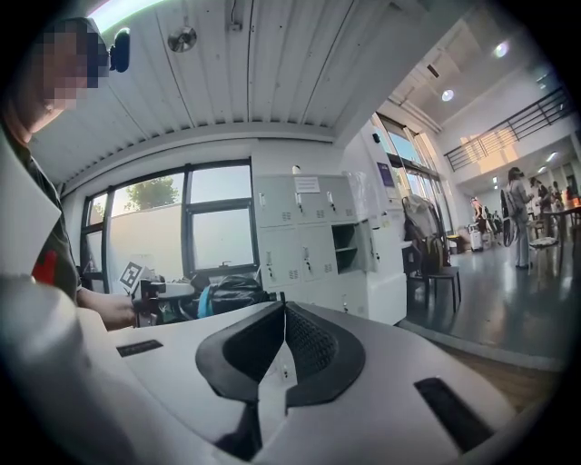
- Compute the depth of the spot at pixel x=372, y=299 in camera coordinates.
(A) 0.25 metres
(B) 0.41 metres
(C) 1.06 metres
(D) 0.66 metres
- C
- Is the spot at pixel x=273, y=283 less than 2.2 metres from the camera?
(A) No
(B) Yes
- B
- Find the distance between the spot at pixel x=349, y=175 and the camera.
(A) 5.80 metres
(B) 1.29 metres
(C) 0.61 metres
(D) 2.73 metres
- B
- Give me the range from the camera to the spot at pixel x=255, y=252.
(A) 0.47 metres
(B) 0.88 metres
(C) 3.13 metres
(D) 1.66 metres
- D
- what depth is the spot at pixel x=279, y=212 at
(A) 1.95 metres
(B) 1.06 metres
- B
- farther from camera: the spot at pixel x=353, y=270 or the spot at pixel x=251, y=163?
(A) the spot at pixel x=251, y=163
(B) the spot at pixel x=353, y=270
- A
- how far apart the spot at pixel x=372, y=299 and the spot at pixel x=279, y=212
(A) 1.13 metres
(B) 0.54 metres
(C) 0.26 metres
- A
